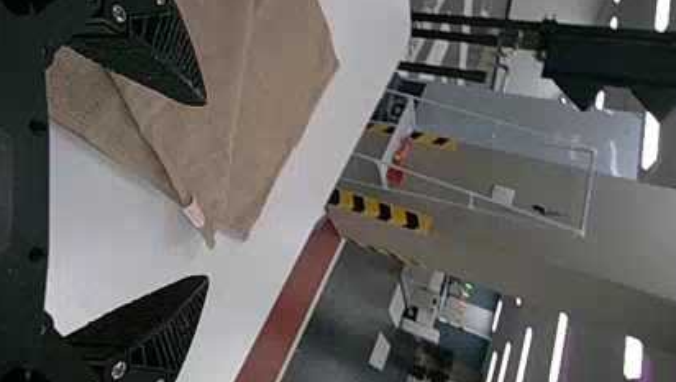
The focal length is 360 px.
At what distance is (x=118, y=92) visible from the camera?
288 millimetres

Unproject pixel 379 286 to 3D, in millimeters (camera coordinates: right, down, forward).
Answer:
(632, 1432, 5354)

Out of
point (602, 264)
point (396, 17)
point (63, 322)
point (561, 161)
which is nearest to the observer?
point (63, 322)

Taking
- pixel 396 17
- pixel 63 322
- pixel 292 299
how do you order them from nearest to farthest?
1. pixel 63 322
2. pixel 396 17
3. pixel 292 299

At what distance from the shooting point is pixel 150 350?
16.0cm

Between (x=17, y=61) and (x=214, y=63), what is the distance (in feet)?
0.873

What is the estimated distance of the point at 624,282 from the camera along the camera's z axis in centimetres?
180.5

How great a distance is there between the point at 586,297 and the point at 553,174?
0.764 metres

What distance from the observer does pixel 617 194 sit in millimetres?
2040

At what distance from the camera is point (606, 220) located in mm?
1980

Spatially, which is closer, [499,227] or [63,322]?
[63,322]

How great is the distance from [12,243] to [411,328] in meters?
9.469

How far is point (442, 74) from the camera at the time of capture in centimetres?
209.0

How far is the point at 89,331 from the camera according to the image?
0.155 m

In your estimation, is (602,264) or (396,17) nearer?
(396,17)

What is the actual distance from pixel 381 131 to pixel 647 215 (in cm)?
168.3

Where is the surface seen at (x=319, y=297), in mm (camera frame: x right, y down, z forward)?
(-170, 972, 3256)

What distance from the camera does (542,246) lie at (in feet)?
6.539

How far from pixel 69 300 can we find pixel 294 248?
1.193 feet

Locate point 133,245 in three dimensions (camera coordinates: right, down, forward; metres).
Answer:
(-0.196, 0.052, 0.345)

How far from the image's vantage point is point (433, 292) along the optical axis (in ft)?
27.078

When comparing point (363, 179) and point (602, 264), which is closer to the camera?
point (602, 264)

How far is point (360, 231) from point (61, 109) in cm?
262.3
